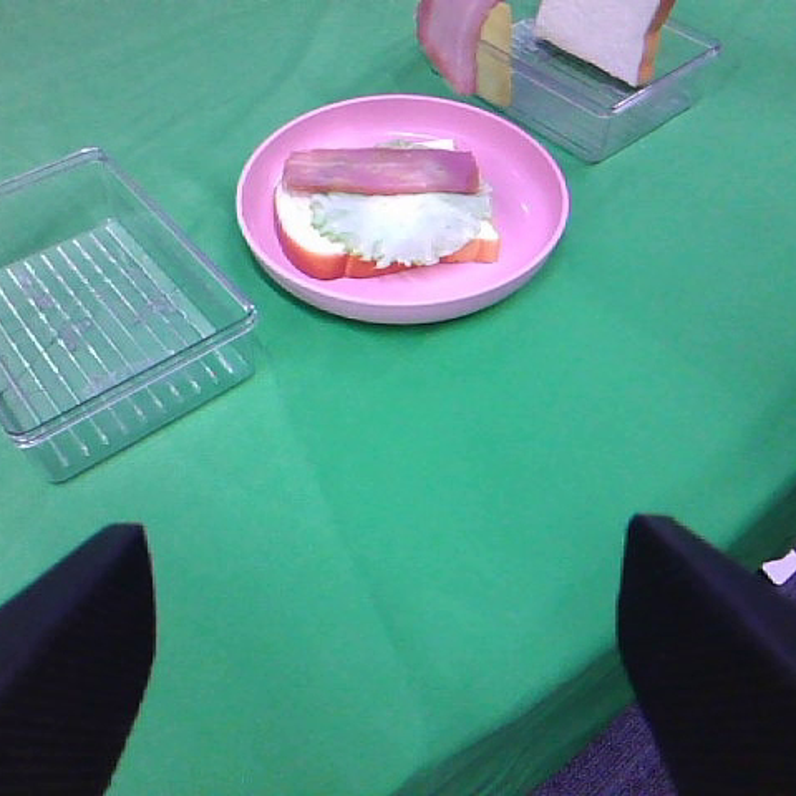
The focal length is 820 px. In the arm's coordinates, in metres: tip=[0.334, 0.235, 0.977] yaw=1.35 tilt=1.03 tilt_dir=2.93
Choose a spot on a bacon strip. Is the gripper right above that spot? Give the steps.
Bacon strip: pixel (377, 169)
Spot straight below the gripper: below the image
Gap right in the image ≈ -0.002 m
Gap up in the image ≈ 0.380 m
Image right, in the arm's axes = (cos(yaw), sin(yaw)) = (cos(1.35), sin(1.35)) = (0.219, 0.976)
Image up, in the arm's axes = (-sin(yaw), cos(yaw)) = (-0.976, 0.219)
Move = gap right × image right + gap up × image up = -0.002 × (0.219, 0.976) + 0.380 × (-0.976, 0.219) = (-0.371, 0.081) m
Target = tip + move = (0.334, 0.235) + (-0.371, 0.081) = (-0.037, 0.316) m
Distance to move = √((-0.371)² + 0.081²) = 0.380 m
Lined up (within 0.02 m)? 0.380 ≥ 0.02, so no
